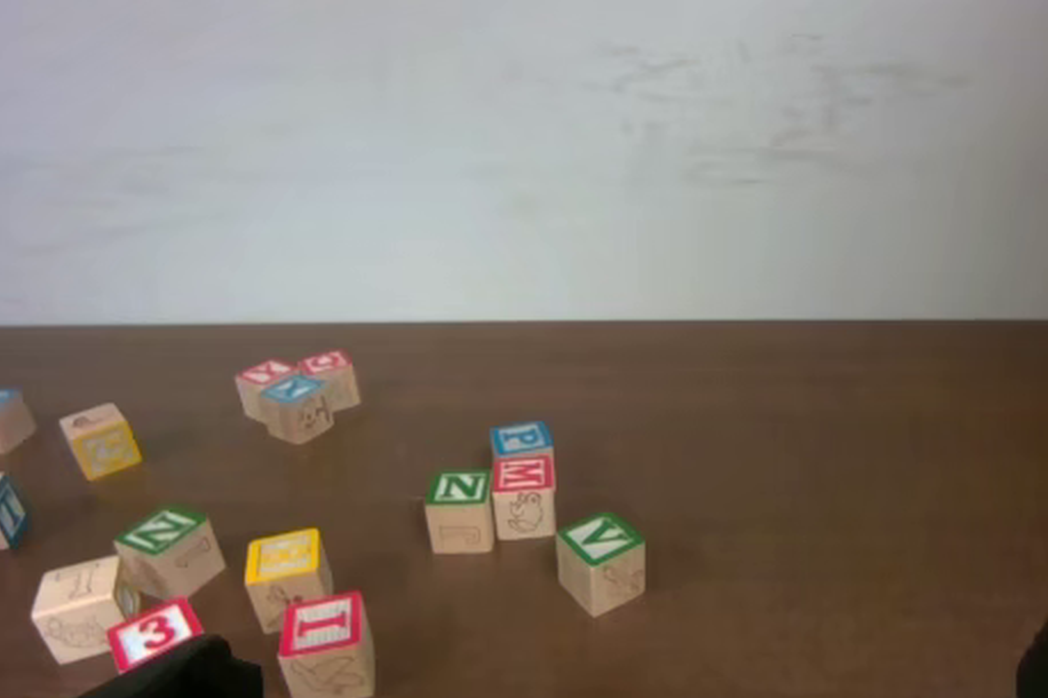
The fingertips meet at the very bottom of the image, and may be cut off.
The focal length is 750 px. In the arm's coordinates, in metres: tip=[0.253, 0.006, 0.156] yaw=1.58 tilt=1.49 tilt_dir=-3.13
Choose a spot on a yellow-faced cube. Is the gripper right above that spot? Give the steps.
Yellow-faced cube: pixel (291, 580)
Going straight down, the gripper lands: below the picture
Error right in the picture ~ -0.140 m
Error up in the picture ~ 0.177 m
Picture right, in the arm's axes = (cos(yaw), sin(yaw)) = (cos(1.58), sin(1.58)) = (-0.009, 1.000)
Picture up, in the arm's axes = (-sin(yaw), cos(yaw)) = (-1.000, -0.009)
Move = error right * picture right + error up * picture up = -0.140 * (-0.009, 1.000) + 0.177 * (-1.000, -0.009) = (-0.176, -0.142) m
New position = tip + move = (0.253, 0.006) + (-0.176, -0.142) = (0.077, -0.136) m
Length of the move = sqrt((-0.176)**2 + (-0.142)**2) = 0.226 m
Lined up (within 0.02 m)? 0.226 >= 0.02, so no
